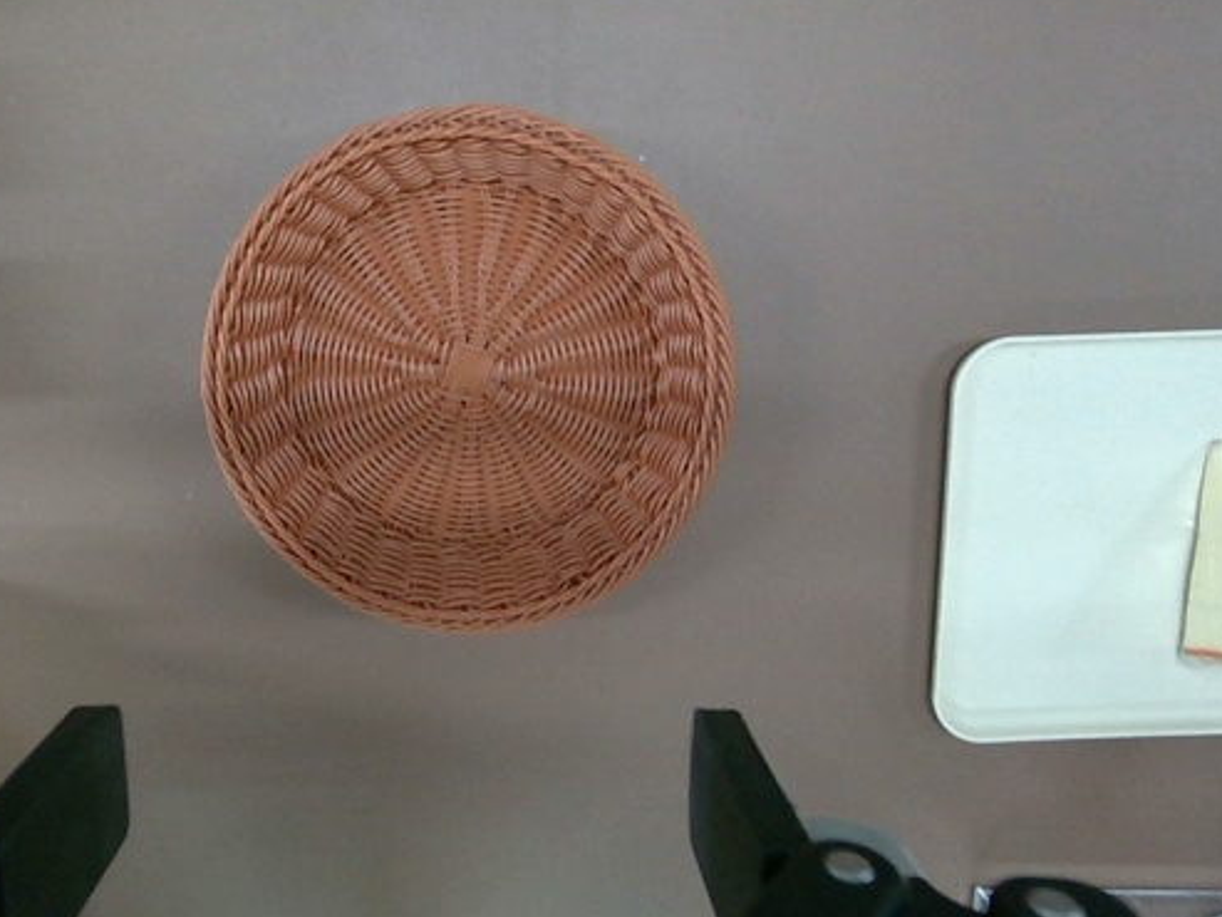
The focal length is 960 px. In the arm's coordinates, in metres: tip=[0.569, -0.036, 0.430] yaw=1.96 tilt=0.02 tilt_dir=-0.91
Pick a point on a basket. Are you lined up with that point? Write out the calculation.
Basket: pixel (469, 363)
Spot straight below the gripper: (473, 383)
Gap right in the image ≈ -0.003 m
Gap up in the image ≈ 0.012 m
Image right, in the arm's axes = (cos(yaw), sin(yaw)) = (cos(1.96), sin(1.96)) = (-0.379, 0.925)
Image up, in the arm's axes = (-sin(yaw), cos(yaw)) = (-0.925, -0.379)
Move = gap right · image right + gap up · image up = -0.003 · (-0.379, 0.925) + 0.012 · (-0.925, -0.379) = (-0.010, -0.007) m
Target = tip + move = (0.569, -0.036) + (-0.010, -0.007) = (0.559, -0.043) m
Distance to move = √((-0.010)² + (-0.007)²) = 0.012 m
Lined up (within 0.02 m)? 0.012 < 0.02, so yes
